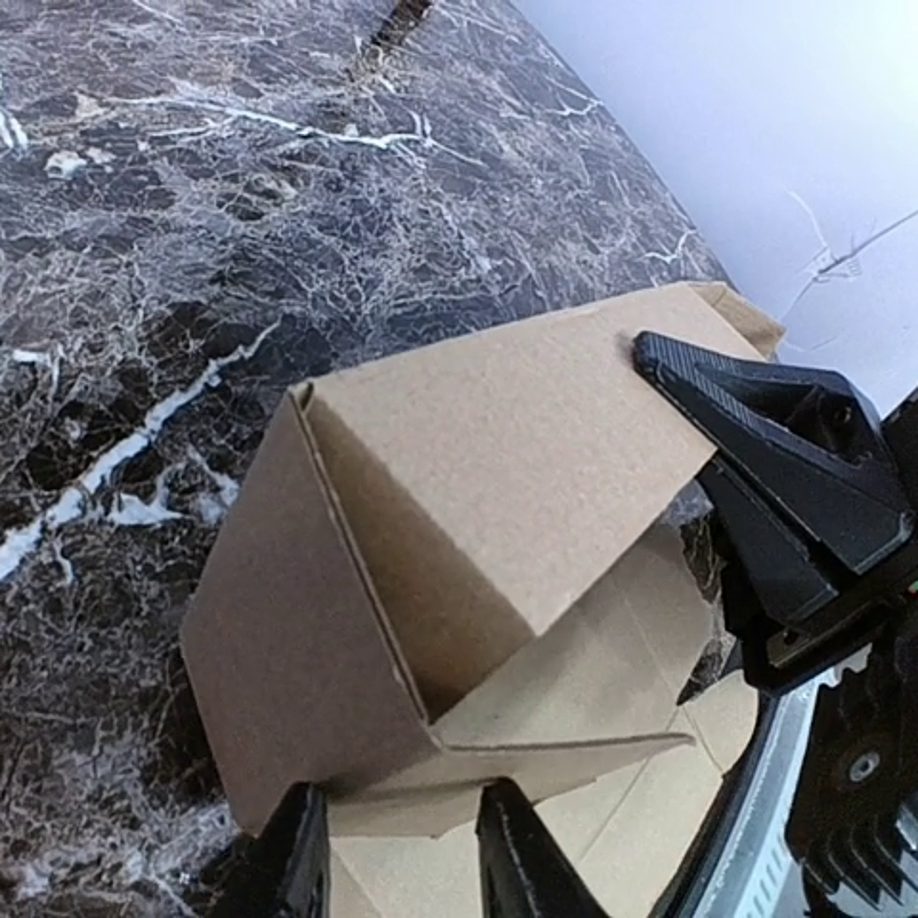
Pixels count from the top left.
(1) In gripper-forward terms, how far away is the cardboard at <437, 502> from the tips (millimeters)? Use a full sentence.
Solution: The axial distance from the jaws to the cardboard at <437, 502> is 16mm.
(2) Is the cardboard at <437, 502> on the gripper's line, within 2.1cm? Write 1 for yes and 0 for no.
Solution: 0
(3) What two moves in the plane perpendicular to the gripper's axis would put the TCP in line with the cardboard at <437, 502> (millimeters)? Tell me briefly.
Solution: Move the gripper 3mm right and 46mm up.
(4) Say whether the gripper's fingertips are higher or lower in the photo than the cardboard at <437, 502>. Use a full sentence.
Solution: The gripper's fingertips are lower in the photo.
